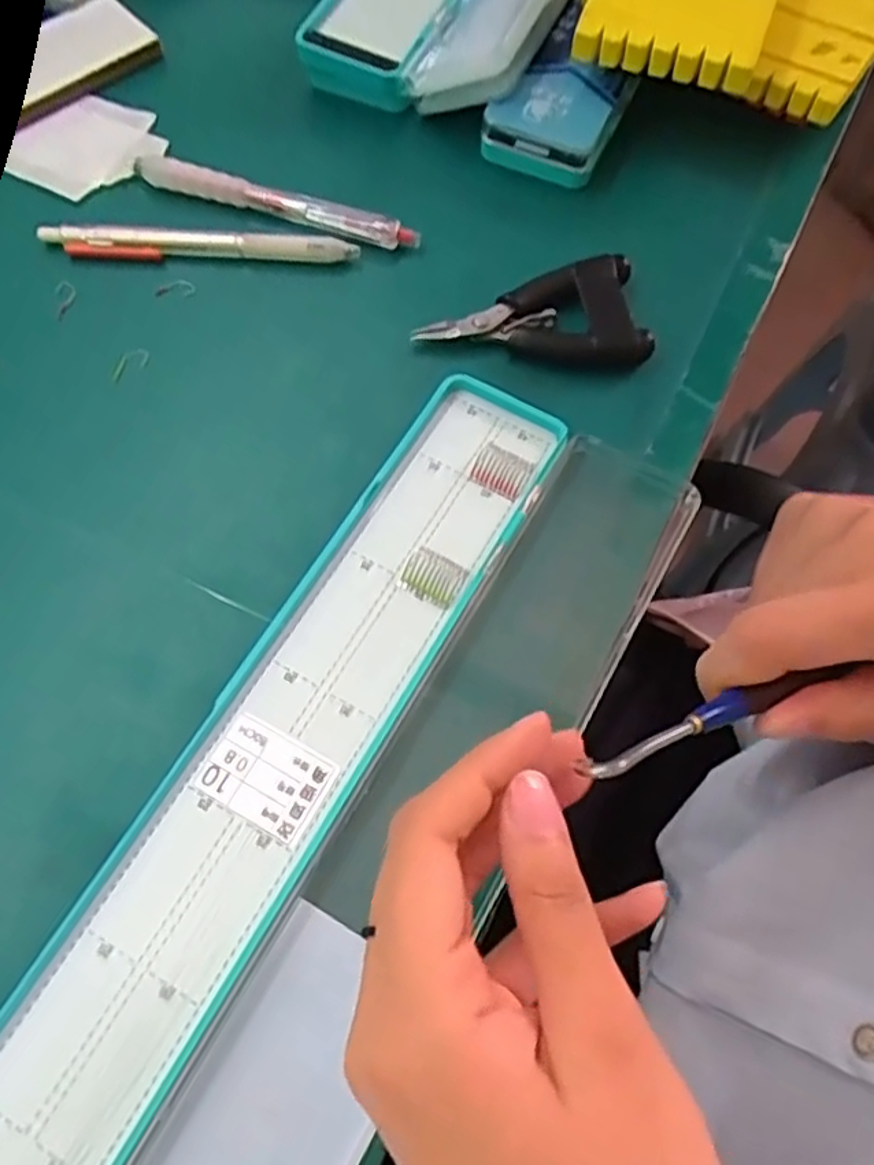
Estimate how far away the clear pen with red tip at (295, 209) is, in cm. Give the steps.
Edges: (135, 166), (419, 241)
Real size across the view ≈ 13.5 cm
Apparent size = sqrt((419 - 135)^2 + (241 - 166)^2) = 294 px
Focal length ≈ 770 px
Depth = focal length * real size / apparent size = 770 * 13.5 / 294 = 35.4 cm
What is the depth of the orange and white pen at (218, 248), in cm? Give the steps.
Edges: (36, 237), (361, 252)
Real size across the view ≈ 14.6 cm
Apparent size = sqrt((361 - 36)^2 + (252 - 237)^2) = 325 px
Depth = focal length * real size / apparent size = 770 * 14.6 / 325 = 34.6 cm
